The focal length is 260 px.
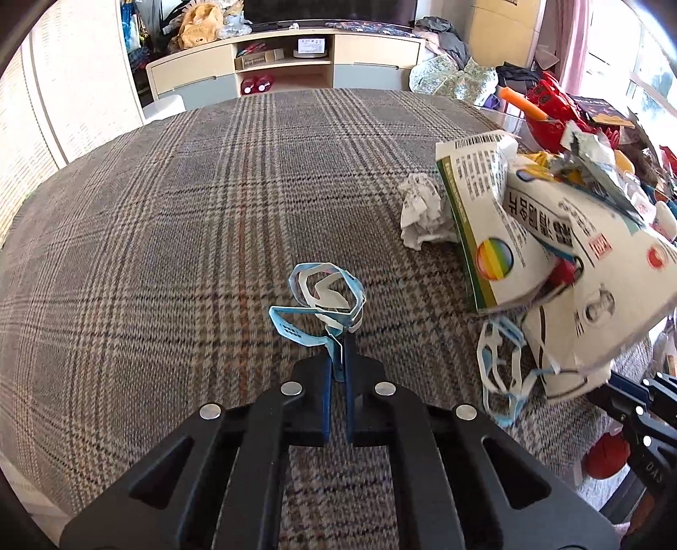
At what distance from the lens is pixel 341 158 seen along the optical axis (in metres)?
0.221

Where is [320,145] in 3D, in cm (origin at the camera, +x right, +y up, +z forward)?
(-1.8, 12.5, 23.3)

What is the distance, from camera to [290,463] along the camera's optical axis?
9.3 centimetres

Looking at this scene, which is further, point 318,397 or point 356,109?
point 356,109

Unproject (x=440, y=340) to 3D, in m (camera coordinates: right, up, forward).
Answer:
(0.054, -0.036, 0.130)

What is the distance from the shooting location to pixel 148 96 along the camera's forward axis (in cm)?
90.4

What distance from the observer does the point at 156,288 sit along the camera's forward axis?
138 mm

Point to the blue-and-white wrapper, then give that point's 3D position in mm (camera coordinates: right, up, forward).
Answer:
(323, 298), at (-7, -12, 121)

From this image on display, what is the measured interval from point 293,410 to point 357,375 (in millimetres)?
26

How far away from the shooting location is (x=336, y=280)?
13.0 cm

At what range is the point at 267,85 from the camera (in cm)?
113.1

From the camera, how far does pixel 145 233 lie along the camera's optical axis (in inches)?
6.45

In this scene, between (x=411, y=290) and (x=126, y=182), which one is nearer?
(x=411, y=290)

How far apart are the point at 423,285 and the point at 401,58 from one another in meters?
1.451

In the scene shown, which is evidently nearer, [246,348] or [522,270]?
[522,270]

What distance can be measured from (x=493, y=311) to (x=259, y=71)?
1.607 m

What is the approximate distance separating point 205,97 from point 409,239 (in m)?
1.439

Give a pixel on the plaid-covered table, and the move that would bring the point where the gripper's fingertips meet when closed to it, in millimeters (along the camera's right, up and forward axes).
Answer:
(169, 236), offset (-126, 62, 32)

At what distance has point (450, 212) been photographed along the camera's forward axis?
14.4 cm
